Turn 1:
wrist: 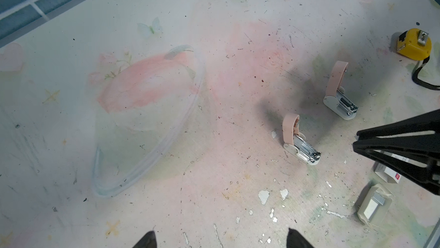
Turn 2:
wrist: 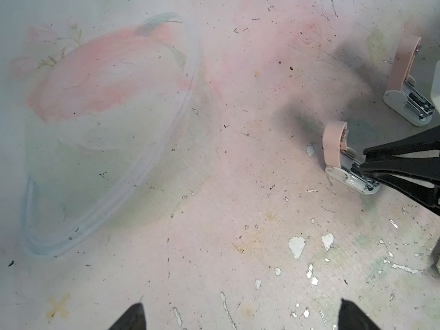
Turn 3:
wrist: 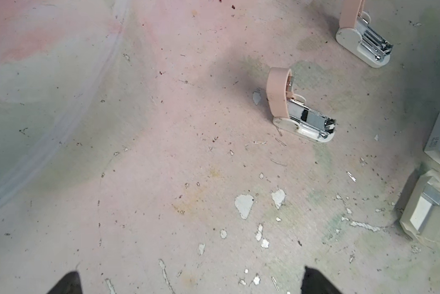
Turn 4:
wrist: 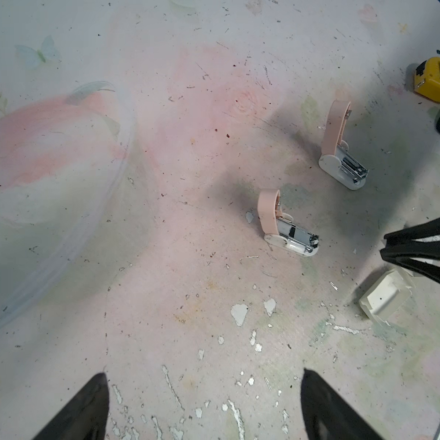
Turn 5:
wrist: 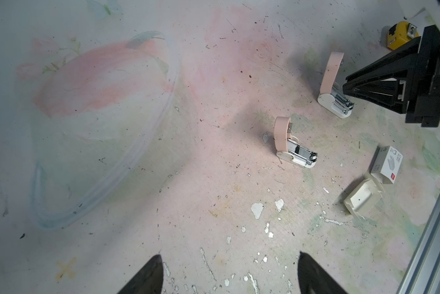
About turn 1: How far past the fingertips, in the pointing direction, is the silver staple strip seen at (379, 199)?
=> 152 mm
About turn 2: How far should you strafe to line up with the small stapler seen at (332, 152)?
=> right: 98 mm
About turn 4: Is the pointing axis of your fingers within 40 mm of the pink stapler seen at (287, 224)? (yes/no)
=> no
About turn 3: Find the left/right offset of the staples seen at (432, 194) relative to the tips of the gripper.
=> right: 252 mm
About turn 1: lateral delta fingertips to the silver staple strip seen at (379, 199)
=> right: 278 mm
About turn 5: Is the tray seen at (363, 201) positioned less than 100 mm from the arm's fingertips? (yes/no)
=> no
